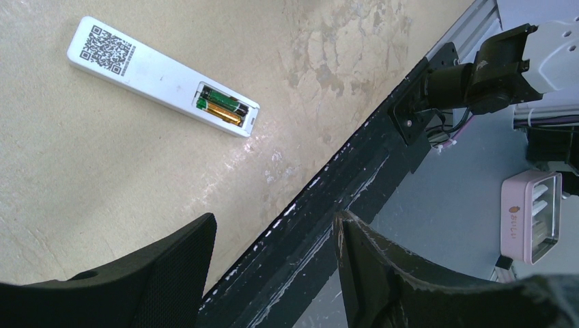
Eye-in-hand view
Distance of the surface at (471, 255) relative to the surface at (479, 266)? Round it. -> 5cm
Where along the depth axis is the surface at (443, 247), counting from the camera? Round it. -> 53cm
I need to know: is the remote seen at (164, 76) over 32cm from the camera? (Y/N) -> N
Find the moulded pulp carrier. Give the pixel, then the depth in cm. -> No moulded pulp carrier in this image
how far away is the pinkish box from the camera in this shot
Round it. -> 63cm
